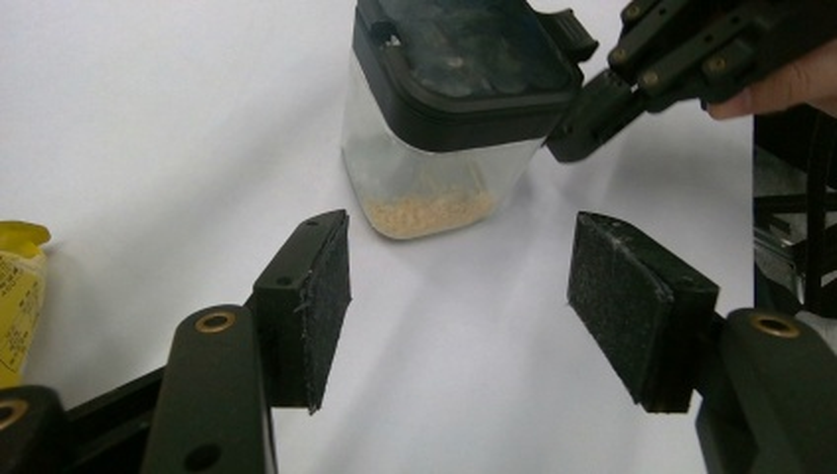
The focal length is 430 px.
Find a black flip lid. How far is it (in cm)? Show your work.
Pixel: (468, 62)
Edges: (366, 76), (581, 76)
Span in the image = 581 − 366 = 215 px
Physical span ≈ 8.3 cm
Distance = focal length × physical span / span in the image = 430 × 8.3 / 215 = 16.6 cm
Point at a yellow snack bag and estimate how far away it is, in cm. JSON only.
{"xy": [24, 236], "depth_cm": 15.9}
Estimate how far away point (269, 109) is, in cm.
23.2
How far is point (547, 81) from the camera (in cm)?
15.9
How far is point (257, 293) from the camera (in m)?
0.071
